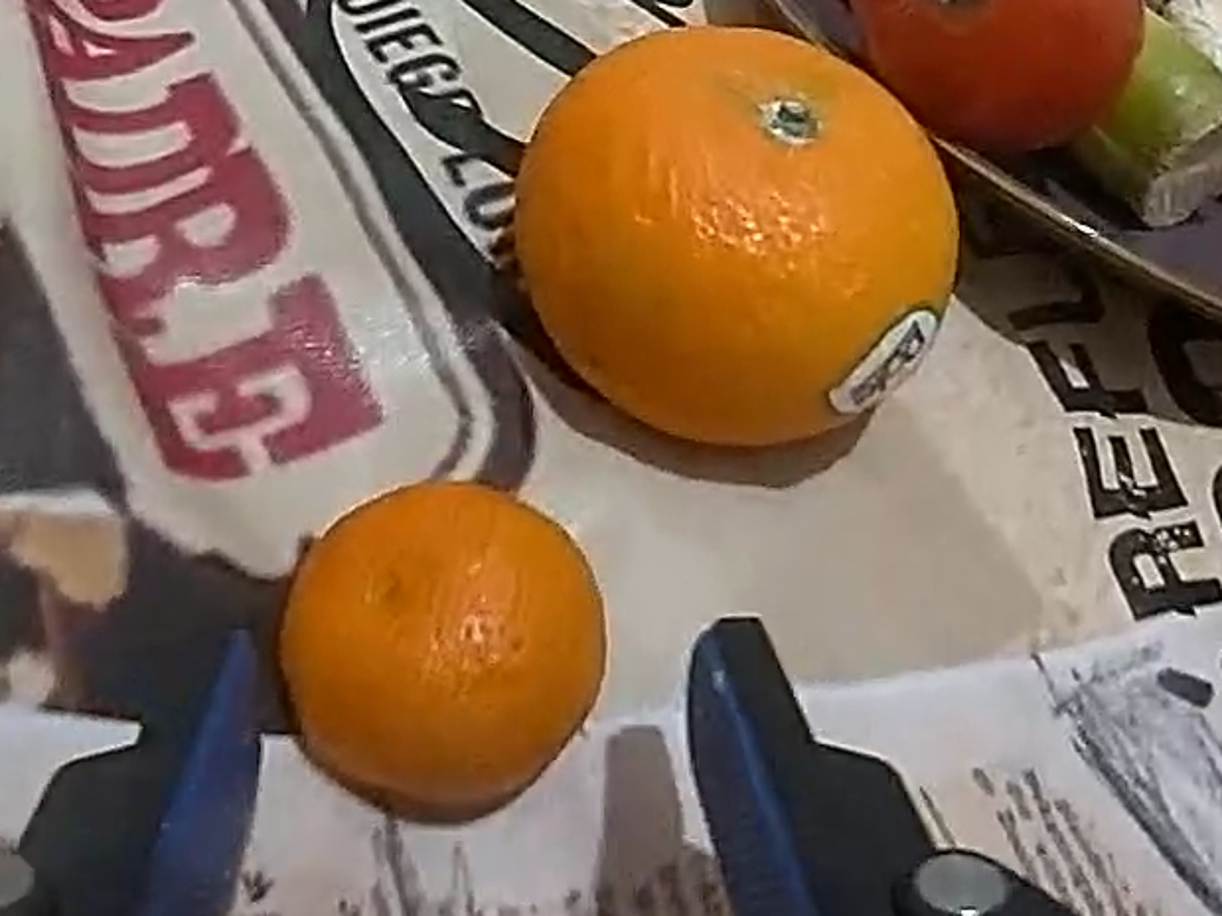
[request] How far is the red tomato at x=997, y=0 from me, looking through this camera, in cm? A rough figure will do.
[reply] 17 cm
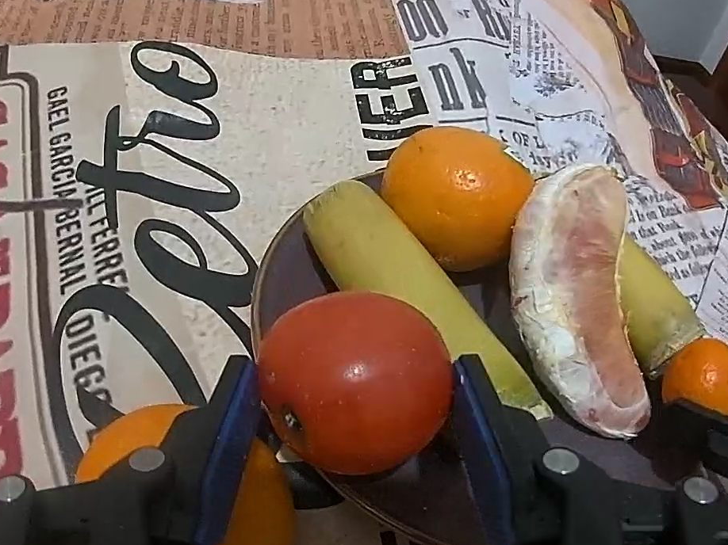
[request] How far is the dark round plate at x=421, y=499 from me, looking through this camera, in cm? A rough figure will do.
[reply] 13 cm
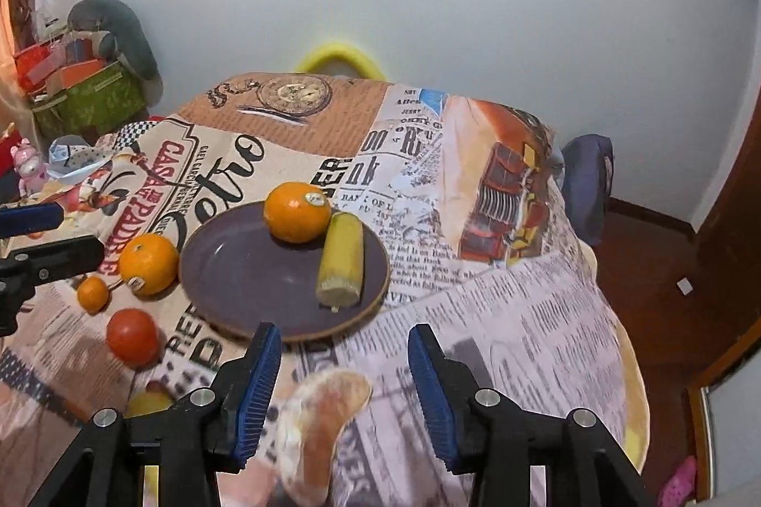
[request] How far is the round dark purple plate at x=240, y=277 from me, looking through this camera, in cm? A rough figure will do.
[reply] 31 cm
